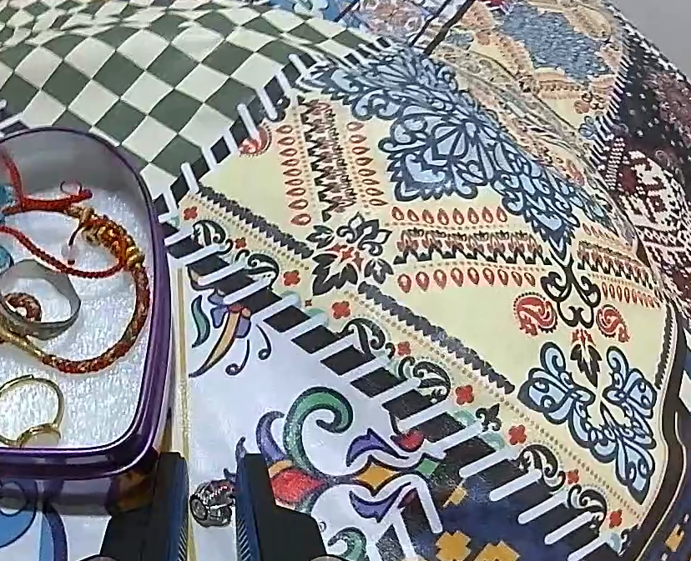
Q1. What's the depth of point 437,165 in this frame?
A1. approximately 17.1 cm

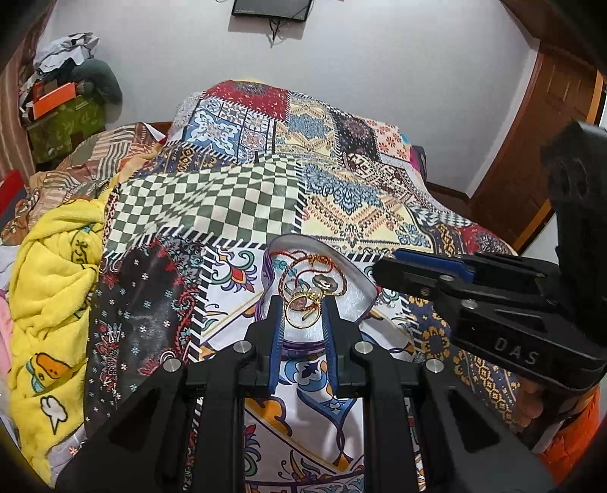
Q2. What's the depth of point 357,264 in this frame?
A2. approximately 24.4 cm

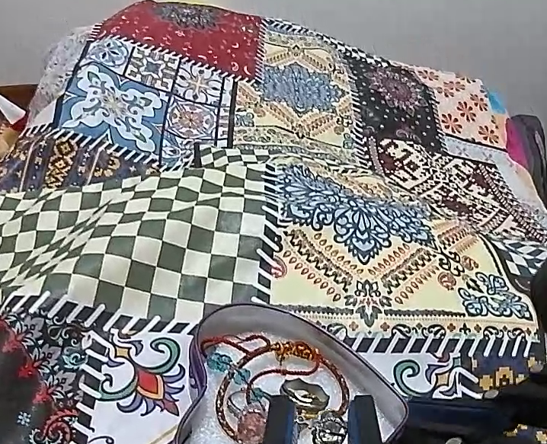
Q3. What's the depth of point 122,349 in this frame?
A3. approximately 21.7 cm

